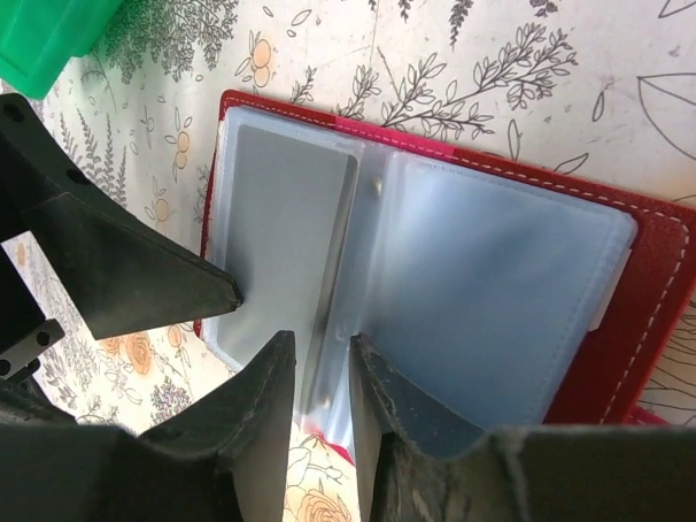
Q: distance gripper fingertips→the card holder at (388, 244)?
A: 3.6 cm.
